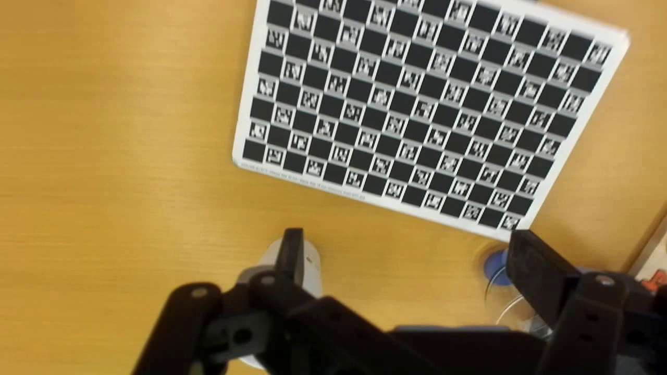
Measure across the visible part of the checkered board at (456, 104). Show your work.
Actual size ≈ 29.9 cm
Edges: (250, 46), (577, 138)
Size in pixels = √((577 - 250)² + (138 - 46)²) = 340 px
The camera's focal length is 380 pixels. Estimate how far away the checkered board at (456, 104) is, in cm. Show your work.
Depth = focal length · actual size / size in pixels = 380 · 29.9 / 340 = 33.4 cm
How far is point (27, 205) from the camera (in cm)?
40.4
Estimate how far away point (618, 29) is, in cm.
30.3
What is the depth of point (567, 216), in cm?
38.0
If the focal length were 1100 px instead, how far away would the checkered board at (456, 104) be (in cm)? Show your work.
Depth = focal length · actual size / size in pixels = 1100 · 29.9 / 340 = 96.7 cm
